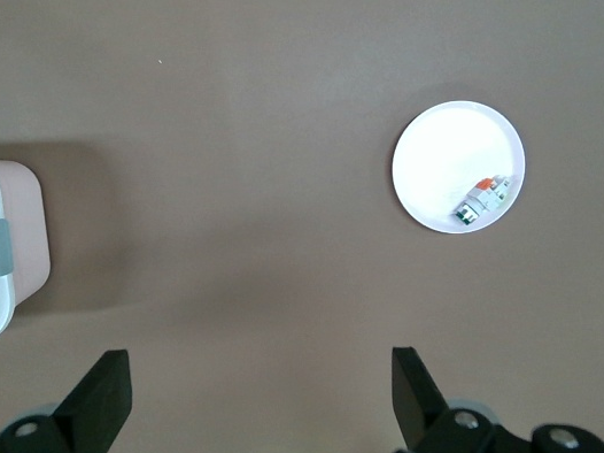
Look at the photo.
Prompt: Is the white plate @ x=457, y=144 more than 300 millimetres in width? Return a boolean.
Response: False

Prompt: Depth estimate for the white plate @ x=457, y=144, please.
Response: About 0.625 metres from the camera.

